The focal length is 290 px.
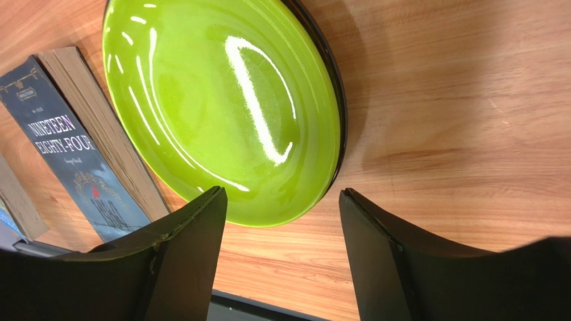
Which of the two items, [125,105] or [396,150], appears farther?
[125,105]

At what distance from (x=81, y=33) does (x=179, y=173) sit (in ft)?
0.404

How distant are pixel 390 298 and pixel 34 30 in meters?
0.305

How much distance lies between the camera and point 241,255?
0.860 feet

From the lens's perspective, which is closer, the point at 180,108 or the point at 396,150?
the point at 396,150

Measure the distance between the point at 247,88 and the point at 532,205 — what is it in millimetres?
146

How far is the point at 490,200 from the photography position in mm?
138

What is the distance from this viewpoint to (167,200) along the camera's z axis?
0.269 meters

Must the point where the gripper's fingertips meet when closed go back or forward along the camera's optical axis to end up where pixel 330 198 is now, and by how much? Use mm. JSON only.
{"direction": "forward", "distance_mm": 32}

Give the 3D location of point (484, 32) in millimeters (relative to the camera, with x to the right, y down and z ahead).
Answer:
(76, -48, 107)

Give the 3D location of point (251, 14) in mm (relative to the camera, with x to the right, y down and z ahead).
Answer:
(-13, -63, 124)

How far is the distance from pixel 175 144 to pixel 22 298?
164 mm

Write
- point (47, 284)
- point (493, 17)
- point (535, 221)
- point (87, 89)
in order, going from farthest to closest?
point (87, 89)
point (535, 221)
point (493, 17)
point (47, 284)

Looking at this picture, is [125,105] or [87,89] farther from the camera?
[87,89]

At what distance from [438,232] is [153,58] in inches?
7.46

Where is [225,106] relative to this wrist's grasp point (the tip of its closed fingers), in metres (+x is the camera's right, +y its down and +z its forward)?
(-0.032, -0.047, 0.015)

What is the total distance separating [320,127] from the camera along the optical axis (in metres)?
0.135

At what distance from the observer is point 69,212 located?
40.8 cm

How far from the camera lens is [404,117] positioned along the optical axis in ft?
0.445

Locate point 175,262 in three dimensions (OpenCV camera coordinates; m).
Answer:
(-0.031, 0.030, 0.084)

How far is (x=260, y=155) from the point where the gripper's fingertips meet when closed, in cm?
3.1

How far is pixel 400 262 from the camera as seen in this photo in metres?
0.070

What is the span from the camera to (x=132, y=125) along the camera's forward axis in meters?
0.194

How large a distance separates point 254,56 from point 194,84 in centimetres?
4.7

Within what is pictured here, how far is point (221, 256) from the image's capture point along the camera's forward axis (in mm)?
280

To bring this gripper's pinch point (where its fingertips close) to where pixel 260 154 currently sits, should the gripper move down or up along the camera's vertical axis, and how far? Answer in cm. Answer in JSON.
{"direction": "up", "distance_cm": 2.0}

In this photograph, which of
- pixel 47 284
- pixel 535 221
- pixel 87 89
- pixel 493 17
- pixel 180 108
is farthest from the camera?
pixel 87 89
